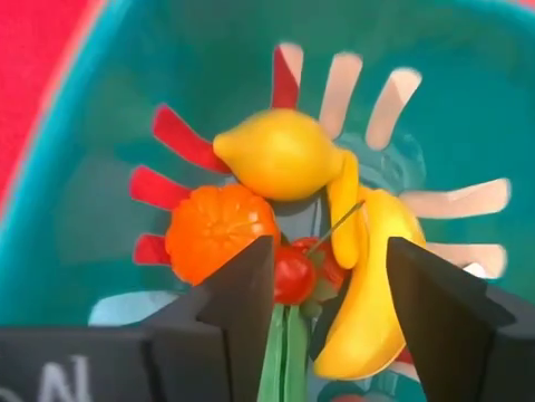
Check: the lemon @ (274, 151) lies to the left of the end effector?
yes
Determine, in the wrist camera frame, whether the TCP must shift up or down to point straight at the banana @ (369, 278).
down
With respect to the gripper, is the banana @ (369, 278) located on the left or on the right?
right
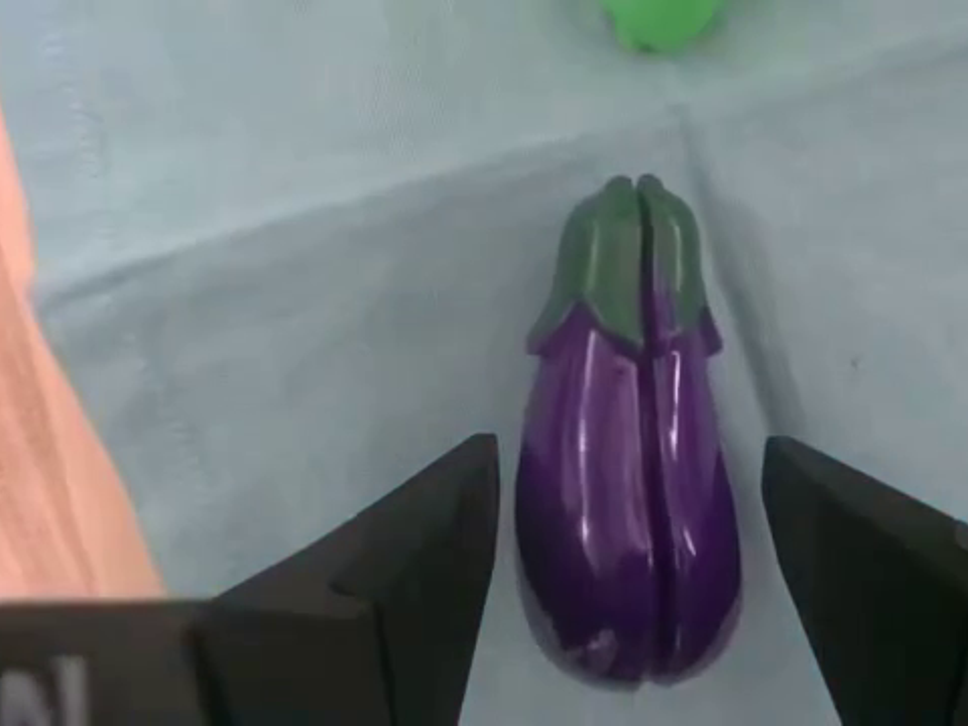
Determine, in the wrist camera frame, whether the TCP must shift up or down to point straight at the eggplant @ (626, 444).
up
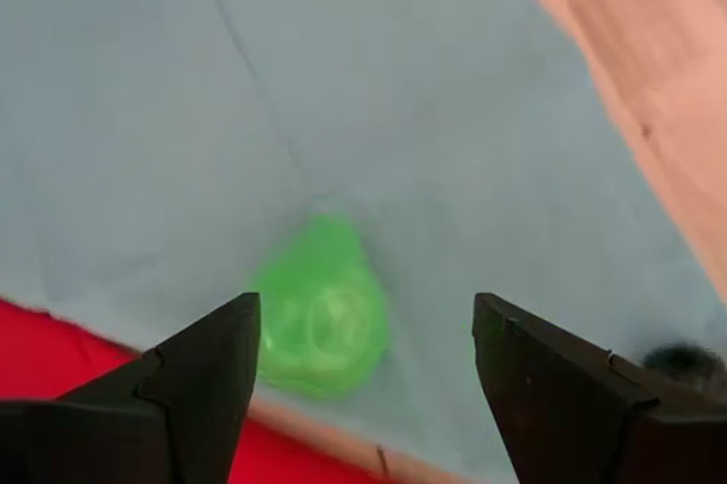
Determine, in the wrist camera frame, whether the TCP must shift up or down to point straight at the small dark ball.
down
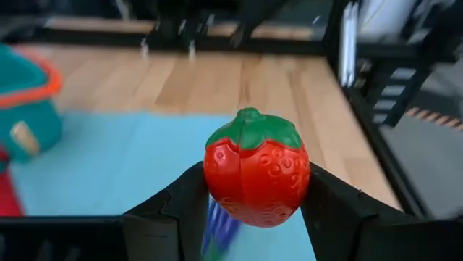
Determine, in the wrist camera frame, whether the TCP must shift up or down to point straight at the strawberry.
up
